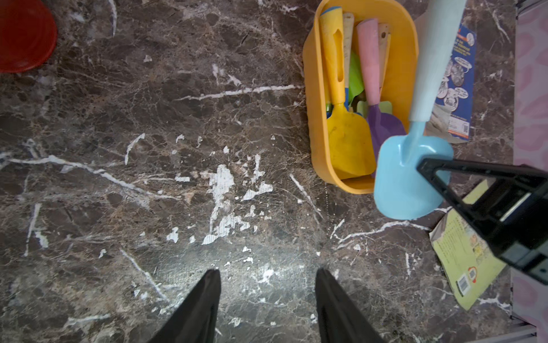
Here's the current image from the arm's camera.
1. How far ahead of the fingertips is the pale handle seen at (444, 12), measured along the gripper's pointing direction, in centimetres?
13.5 cm
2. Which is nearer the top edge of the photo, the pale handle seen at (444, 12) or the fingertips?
the pale handle seen at (444, 12)
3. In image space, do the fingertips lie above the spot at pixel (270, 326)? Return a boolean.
true
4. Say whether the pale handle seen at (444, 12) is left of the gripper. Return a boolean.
false
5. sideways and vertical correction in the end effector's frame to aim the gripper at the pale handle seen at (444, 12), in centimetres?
14.7 cm to the right; 12.6 cm up
